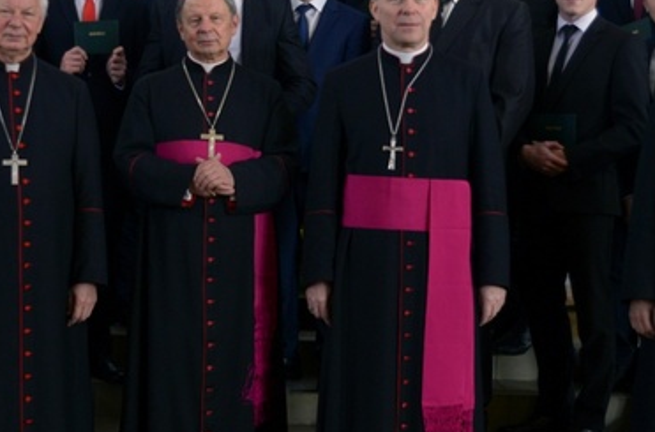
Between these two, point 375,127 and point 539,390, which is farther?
point 539,390

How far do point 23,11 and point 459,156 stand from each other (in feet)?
4.55

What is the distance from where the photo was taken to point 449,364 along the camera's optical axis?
404cm

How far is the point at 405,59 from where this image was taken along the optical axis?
13.6 feet

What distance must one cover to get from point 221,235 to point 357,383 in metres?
0.64

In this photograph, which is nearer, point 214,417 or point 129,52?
point 214,417

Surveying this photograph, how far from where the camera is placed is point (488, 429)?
5026 mm

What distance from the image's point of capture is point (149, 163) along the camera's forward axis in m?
4.19

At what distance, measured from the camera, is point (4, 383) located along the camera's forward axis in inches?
156

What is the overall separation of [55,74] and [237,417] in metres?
1.22

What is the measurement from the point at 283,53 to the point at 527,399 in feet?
5.19

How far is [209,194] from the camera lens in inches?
163

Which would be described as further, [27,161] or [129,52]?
[129,52]

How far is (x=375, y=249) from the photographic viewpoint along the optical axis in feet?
13.4

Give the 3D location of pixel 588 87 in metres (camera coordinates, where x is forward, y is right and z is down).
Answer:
(4.72, 0.90, -0.44)

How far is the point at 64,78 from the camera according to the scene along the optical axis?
4.11 metres

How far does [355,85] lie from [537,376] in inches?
61.2

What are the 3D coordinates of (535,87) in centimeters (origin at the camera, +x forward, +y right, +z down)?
(488, 74, -46)

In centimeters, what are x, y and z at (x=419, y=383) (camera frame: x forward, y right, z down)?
(405, 27, 50)

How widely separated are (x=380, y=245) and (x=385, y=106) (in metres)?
0.42

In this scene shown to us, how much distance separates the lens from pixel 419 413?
404cm
